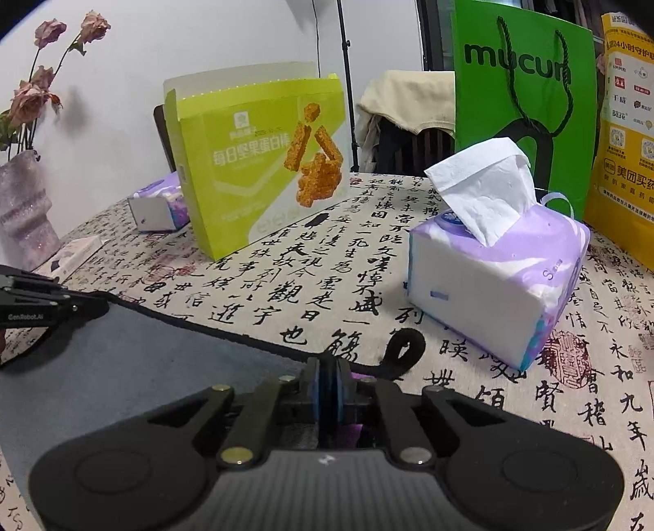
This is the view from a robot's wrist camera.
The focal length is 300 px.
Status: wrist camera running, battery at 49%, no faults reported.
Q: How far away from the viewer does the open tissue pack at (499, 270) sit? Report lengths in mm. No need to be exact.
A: 142 mm.
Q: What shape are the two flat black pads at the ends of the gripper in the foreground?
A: Round, like discs
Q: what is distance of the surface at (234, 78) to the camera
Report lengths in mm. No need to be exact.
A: 237 mm.
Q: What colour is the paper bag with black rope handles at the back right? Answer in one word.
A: Green
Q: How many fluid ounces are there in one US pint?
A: 16 fluid ounces
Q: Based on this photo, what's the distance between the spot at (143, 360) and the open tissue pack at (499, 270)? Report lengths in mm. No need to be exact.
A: 235 mm.
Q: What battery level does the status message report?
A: The battery level is reported as 49%.
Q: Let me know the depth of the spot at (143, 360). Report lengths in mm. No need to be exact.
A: 186 mm.
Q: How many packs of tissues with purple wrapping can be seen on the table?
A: Two
